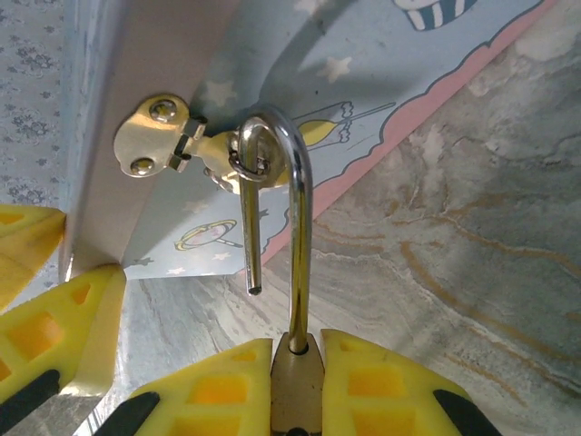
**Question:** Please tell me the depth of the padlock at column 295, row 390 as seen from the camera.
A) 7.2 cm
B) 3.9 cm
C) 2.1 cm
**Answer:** A

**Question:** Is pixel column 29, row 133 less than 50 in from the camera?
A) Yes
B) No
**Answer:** A

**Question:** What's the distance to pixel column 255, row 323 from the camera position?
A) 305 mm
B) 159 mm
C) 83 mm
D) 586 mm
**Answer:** B

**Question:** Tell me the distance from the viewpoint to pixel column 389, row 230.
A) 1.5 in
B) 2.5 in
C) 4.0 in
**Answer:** C

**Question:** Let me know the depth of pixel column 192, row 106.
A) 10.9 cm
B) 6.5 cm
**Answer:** B

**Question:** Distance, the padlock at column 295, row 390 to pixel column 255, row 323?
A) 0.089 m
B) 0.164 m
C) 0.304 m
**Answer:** A

